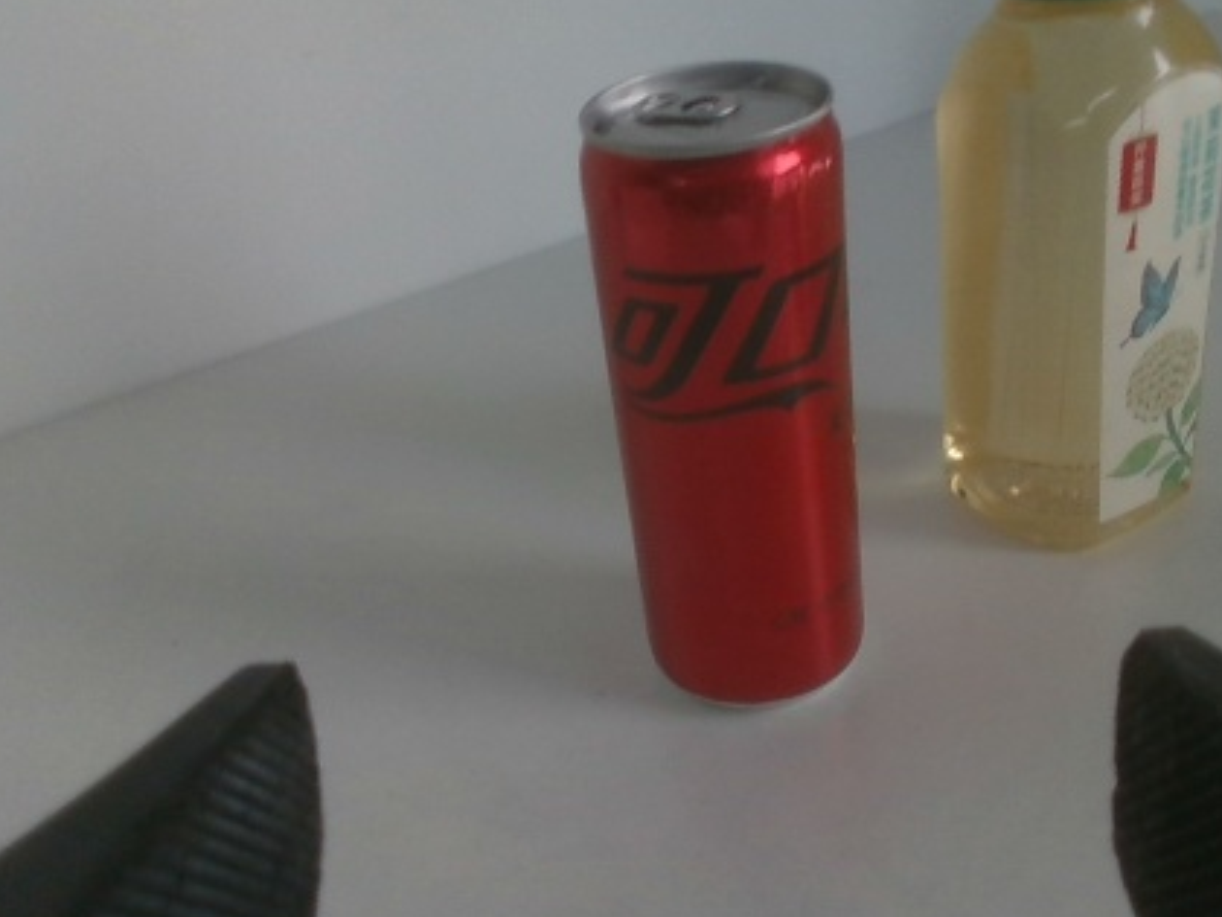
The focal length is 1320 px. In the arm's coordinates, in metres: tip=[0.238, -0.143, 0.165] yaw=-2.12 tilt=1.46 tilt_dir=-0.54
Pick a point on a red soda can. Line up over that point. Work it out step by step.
Red soda can: at (731, 385)
Spot straight below the gripper: below the picture
Error right in the picture: about 0.004 m
Error up in the picture: about 0.161 m
Picture right, in the arm's axes = (cos(yaw), sin(yaw)) = (cos(-2.12), sin(-2.12)) = (-0.522, -0.853)
Picture up, in the arm's axes = (-sin(yaw), cos(yaw)) = (0.853, -0.522)
Move = error right * picture right + error up * picture up = 0.004 * (-0.522, -0.853) + 0.161 * (0.853, -0.522) = (0.135, -0.087) m
Goal = tip + move = (0.238, -0.143) + (0.135, -0.087) = (0.373, -0.230) m
Length of the move = sqrt(0.135^2 + (-0.087)^2) = 0.161 m
Already lined up (within 0.02 m)? 0.161 >= 0.02, so no
